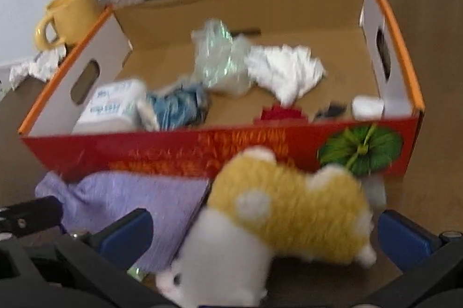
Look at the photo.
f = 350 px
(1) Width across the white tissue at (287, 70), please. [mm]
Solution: 60
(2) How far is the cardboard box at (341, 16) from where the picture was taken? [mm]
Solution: 394
